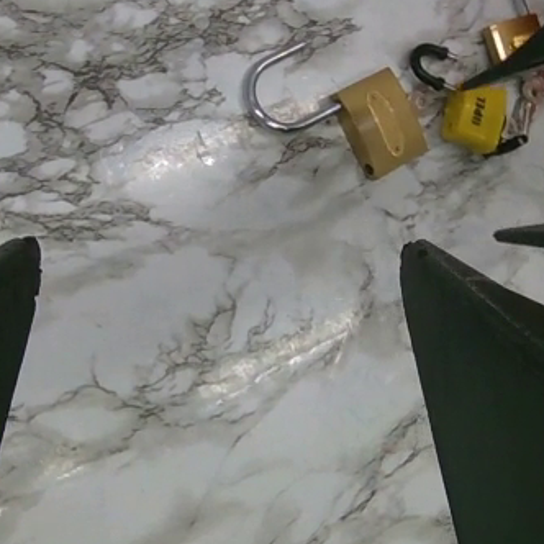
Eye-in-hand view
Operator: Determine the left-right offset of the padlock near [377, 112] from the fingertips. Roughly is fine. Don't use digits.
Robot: right by ninety-eight millimetres
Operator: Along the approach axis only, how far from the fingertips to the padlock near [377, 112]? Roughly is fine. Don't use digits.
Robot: two hundred thirty-six millimetres
